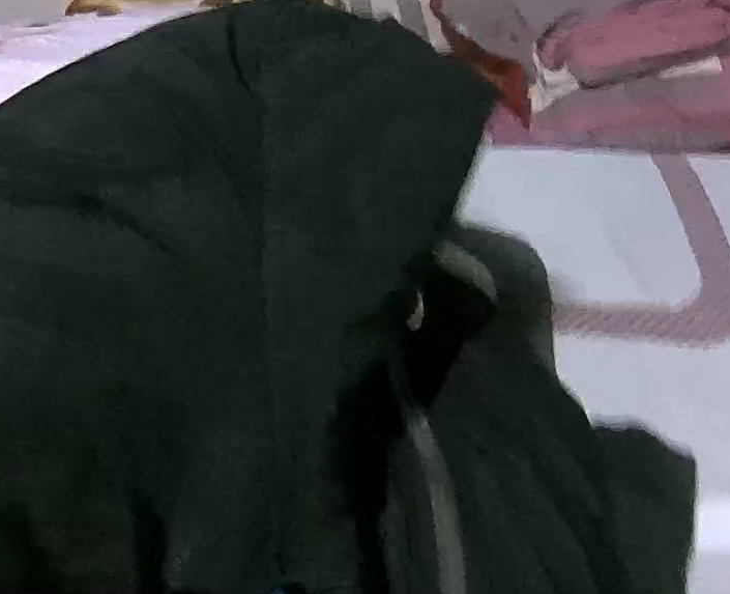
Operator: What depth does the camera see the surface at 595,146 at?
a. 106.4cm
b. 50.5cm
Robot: a.
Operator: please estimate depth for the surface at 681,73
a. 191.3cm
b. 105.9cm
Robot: b.
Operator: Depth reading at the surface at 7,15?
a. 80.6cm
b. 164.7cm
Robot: b.
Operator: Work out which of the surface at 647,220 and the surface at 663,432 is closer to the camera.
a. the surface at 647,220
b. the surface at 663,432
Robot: b.
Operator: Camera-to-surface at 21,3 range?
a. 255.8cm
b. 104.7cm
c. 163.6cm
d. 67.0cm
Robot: c.
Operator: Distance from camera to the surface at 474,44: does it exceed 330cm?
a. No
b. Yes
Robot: a.
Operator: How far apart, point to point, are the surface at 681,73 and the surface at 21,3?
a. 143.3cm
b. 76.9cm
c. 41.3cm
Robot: a.
